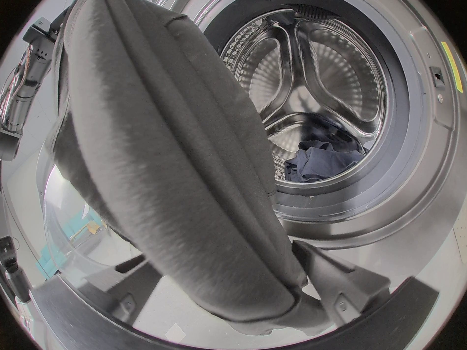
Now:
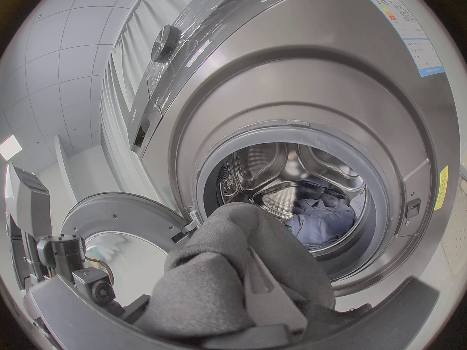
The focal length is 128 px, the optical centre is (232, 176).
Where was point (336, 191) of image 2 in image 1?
[348, 134]
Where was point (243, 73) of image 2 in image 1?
out of view
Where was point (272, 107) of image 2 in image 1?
out of view
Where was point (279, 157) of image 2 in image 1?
[284, 87]
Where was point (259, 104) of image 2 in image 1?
out of view
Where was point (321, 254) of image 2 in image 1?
[336, 182]
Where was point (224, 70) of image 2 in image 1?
out of view
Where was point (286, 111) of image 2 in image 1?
out of view
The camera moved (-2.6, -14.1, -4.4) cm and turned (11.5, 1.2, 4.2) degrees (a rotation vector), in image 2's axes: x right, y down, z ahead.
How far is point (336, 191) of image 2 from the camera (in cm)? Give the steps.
In image 1: (348, 134)
Lens distortion: too large to triangulate
Estimated depth ≈ 36.6 cm
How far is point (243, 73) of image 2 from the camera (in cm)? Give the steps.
In image 1: out of view, so can't triangulate
Estimated depth ≈ 10.9 cm
